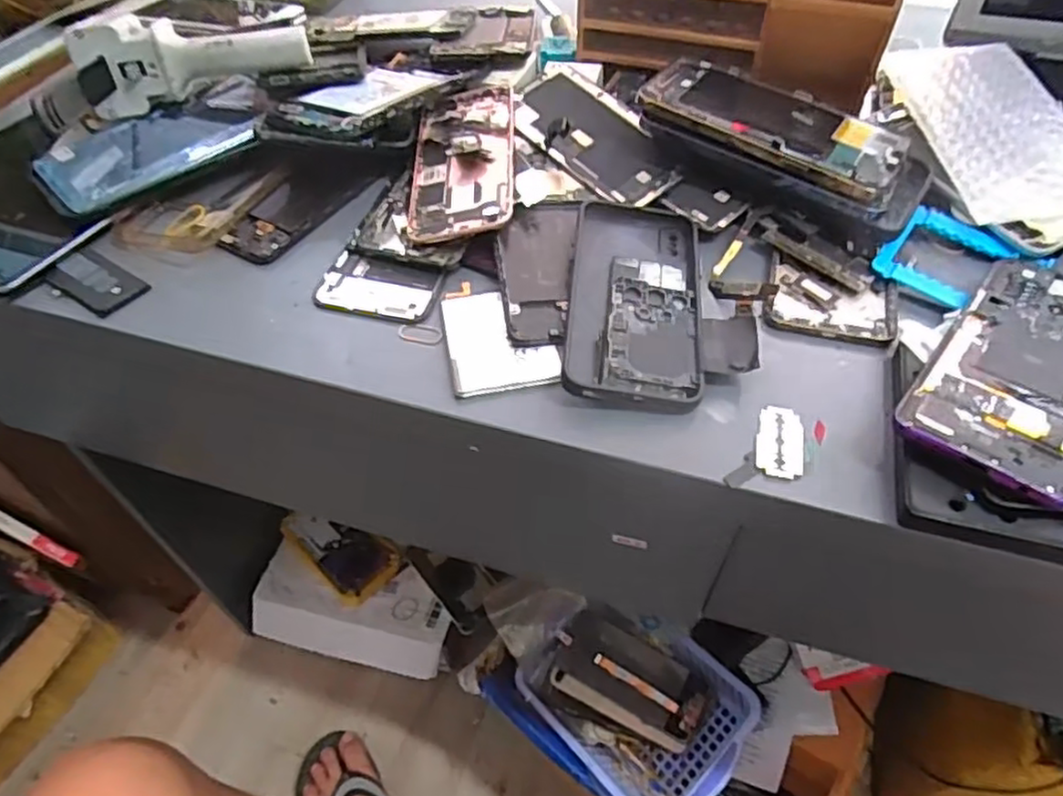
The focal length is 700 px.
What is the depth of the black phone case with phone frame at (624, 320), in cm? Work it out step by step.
Edge pixels: (626, 206), (626, 402)
Physical size ≈ 11.1 cm
Size in pixels = 402 − 206 = 196 px
Depth = focal length × physical size / size in pixels = 700 × 11.1 / 196 = 39.6 cm
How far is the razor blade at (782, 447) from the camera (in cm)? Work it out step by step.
Edge pixels: (779, 407), (779, 479)
Physical size ≈ 3.5 cm
Size in pixels = 479 − 407 = 72 px
Depth = focal length × physical size / size in pixels = 700 × 3.5 / 72 = 34.0 cm
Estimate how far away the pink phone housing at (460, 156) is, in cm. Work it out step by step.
Edge pixels: (461, 92), (461, 238)
Physical size ≈ 9.5 cm
Size in pixels = 238 − 92 = 146 px
Depth = focal length × physical size / size in pixels = 700 × 9.5 / 146 = 45.5 cm
